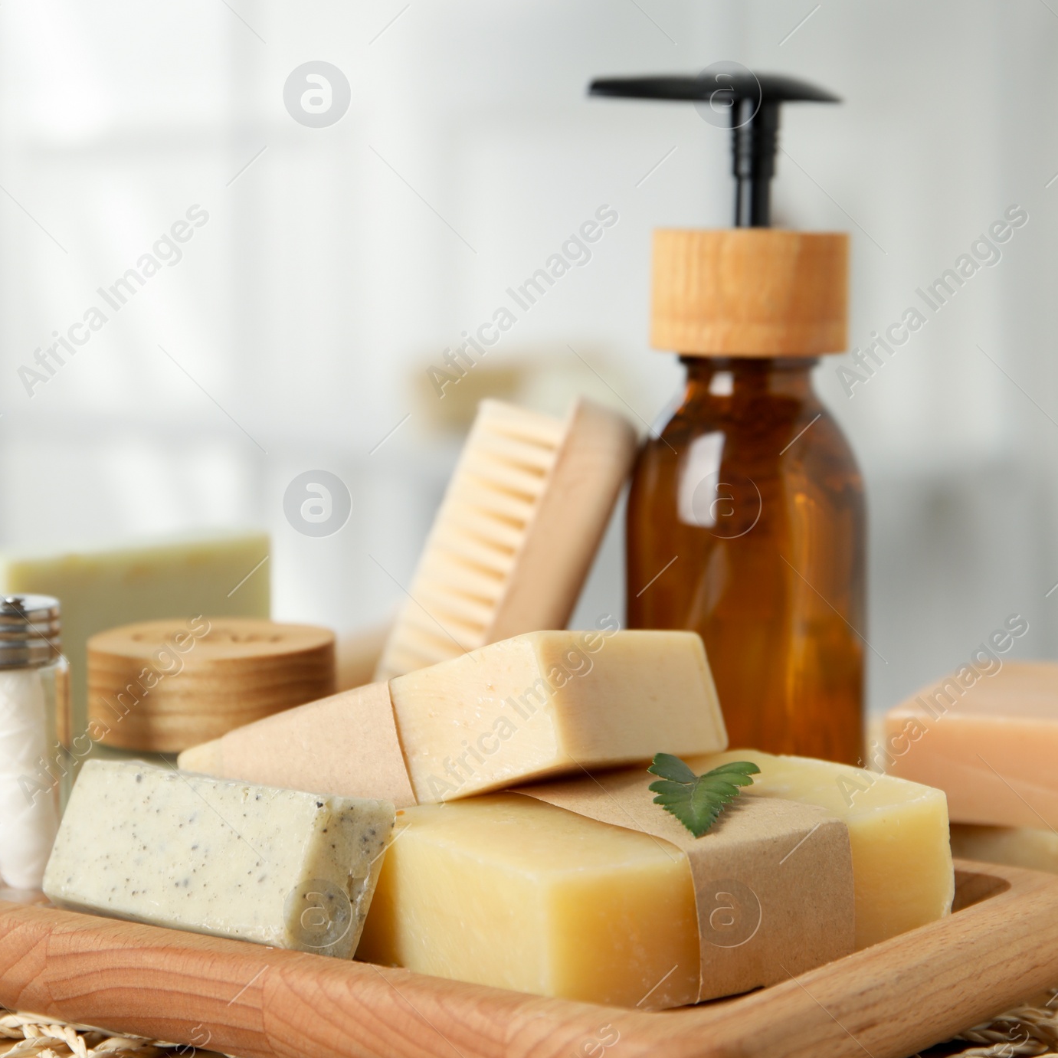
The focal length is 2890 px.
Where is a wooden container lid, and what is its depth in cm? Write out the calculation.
Location: (201, 679)
Opposite edges: (88, 697), (335, 655)
Apparent span = √((335 − 88)² + (697 − 655)²) = 251 px
Real span ≈ 6.1 cm
Depth = focal length × real span ÷ apparent span = 2890 × 6.1 ÷ 251 = 70.2 cm
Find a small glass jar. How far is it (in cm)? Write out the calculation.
Location: (2, 741)
Opposite edges: (2, 895), (5, 598)
Apparent span = √((5 − 2)² + (895 − 598)²) = 297 px
Real span ≈ 7.3 cm
Depth = focal length × real span ÷ apparent span = 2890 × 7.3 ÷ 297 = 71.0 cm
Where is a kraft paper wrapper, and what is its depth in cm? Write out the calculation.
Location: (739, 876)
Opposite edges: (511, 787), (853, 945)
Apparent span = √((853 − 511)² + (945 − 787)²) = 377 px
Real span ≈ 8.0 cm
Depth = focal length × real span ÷ apparent span = 2890 × 8.0 ÷ 377 = 61.3 cm
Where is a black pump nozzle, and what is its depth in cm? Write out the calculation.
Location: (735, 114)
Opposite edges: (597, 77), (776, 151)
Apparent span = √((776 − 597)² + (151 − 77)²) = 194 px
Real span ≈ 5.0 cm
Depth = focal length × real span ÷ apparent span = 2890 × 5.0 ÷ 194 = 74.5 cm
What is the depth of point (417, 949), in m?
0.627
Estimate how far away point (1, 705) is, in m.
0.703
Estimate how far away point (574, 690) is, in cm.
64.2
